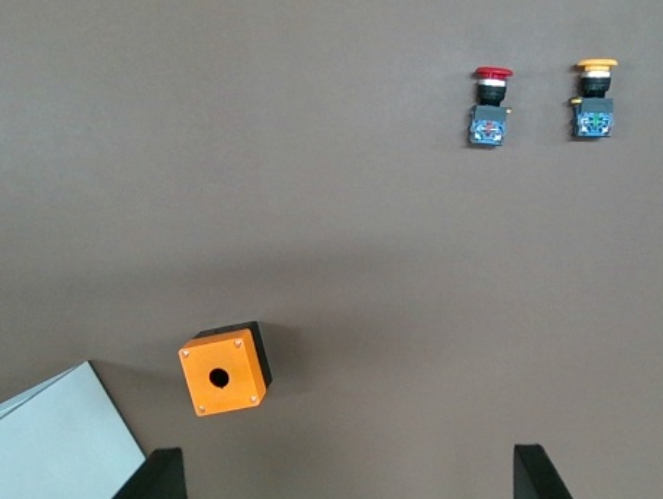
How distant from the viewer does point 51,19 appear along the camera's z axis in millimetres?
623

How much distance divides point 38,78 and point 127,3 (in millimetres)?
129

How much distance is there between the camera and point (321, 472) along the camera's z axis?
0.677 meters

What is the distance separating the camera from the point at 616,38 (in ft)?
1.803

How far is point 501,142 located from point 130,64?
16.01 inches

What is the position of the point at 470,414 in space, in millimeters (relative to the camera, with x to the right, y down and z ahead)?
(163, 193, 641)

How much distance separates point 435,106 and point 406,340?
26.2cm

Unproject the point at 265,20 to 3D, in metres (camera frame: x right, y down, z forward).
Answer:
(-0.068, -0.239, 0.594)

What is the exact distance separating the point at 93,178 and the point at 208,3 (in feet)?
0.754

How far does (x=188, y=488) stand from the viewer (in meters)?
0.701

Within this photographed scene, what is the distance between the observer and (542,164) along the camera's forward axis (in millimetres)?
582

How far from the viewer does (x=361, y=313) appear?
636mm

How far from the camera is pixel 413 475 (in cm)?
66.3

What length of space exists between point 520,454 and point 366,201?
1.605 feet

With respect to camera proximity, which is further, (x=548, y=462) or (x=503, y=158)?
(x=503, y=158)

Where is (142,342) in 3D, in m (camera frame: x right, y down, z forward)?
(-0.219, 0.108, 0.675)

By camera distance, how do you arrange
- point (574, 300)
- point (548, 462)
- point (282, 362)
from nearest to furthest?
point (548, 462)
point (574, 300)
point (282, 362)

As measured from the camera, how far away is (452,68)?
1.893ft

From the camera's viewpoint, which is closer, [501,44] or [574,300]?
[501,44]

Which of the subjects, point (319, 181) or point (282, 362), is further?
point (282, 362)

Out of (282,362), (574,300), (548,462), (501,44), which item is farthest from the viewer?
(282,362)

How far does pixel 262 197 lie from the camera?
0.628 m

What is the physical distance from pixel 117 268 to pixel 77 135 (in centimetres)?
15.3
